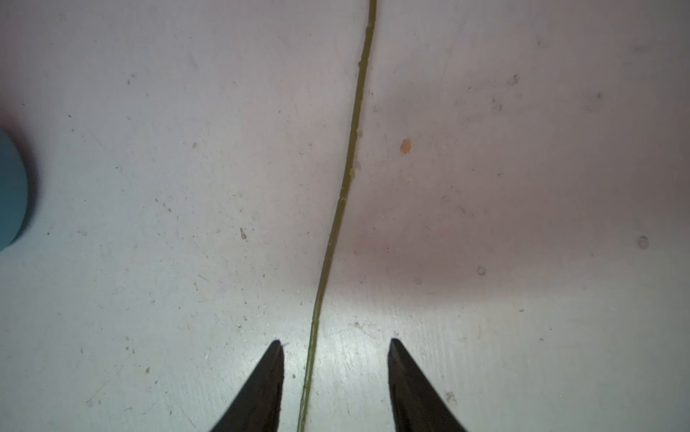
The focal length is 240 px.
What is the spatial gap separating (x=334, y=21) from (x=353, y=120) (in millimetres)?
55

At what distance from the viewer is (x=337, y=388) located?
5.73 inches

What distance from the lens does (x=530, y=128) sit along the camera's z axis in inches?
5.01

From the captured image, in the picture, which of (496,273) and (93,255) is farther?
(93,255)

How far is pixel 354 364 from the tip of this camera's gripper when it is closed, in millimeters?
61

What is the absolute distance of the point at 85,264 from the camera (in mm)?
170

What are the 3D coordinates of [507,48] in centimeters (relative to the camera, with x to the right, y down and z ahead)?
(9.4, -8.3, 12.8)

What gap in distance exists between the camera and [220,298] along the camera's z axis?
0.510ft

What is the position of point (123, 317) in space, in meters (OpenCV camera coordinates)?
(-0.143, 0.066, 0.166)

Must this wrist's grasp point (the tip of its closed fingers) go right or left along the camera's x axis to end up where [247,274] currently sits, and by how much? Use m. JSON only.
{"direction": "left", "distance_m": 0.052}

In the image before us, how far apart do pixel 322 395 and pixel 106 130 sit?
8.51 inches

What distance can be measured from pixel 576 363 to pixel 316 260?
147mm

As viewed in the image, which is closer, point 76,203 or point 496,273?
point 496,273

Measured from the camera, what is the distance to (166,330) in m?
0.162

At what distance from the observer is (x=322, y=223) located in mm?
145

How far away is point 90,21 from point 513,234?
11.68 inches

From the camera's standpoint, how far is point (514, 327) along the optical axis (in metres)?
0.131

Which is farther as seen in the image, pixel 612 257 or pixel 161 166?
pixel 161 166

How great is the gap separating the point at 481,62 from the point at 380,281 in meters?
0.125

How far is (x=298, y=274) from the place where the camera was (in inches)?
5.81

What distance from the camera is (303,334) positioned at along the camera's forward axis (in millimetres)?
148

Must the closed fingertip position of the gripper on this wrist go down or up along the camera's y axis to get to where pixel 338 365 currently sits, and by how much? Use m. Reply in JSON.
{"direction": "down", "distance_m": 0.034}

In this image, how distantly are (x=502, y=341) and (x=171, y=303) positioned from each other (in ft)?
0.664

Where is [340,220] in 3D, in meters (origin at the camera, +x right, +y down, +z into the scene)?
(0.005, 0.003, 0.143)

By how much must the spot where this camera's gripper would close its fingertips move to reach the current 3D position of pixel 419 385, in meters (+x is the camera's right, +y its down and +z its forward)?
(0.026, -0.005, -0.026)
